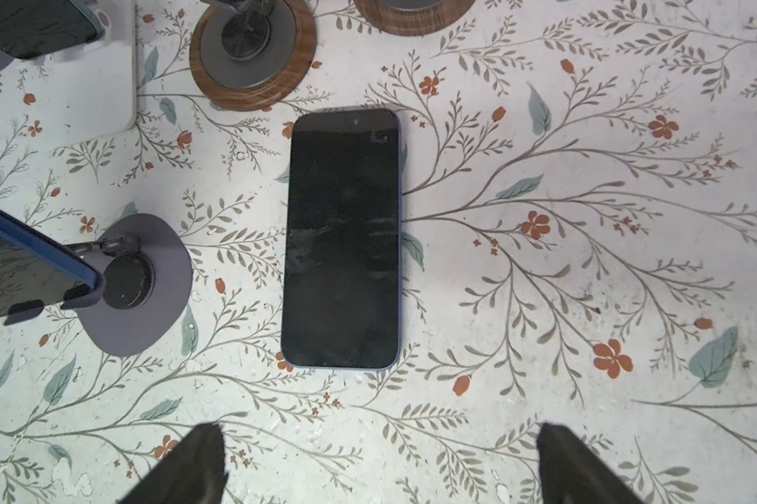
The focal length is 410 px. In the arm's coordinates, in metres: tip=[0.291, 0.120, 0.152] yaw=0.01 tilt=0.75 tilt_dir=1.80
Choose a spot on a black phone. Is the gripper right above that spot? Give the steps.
Black phone: at (339, 321)
Spot straight below the gripper: (427, 379)
Error right in the picture ≈ -0.049 m
Error up in the picture ≈ 0.030 m
Picture right, in the arm's axes = (cos(yaw), sin(yaw)) = (cos(0.01), sin(0.01)) = (1.000, 0.010)
Picture up, in the arm's axes = (-sin(yaw), cos(yaw)) = (-0.010, 1.000)
Move = error right × picture right + error up × picture up = -0.049 × (1.000, 0.010) + 0.030 × (-0.010, 1.000) = (-0.049, 0.030) m
Target = tip + move = (0.291, 0.120) + (-0.049, 0.030) = (0.242, 0.150) m
Length of the move = √((-0.049)² + 0.030²) = 0.057 m
Lined up (within 0.02 m)? 0.057 ≥ 0.02, so no
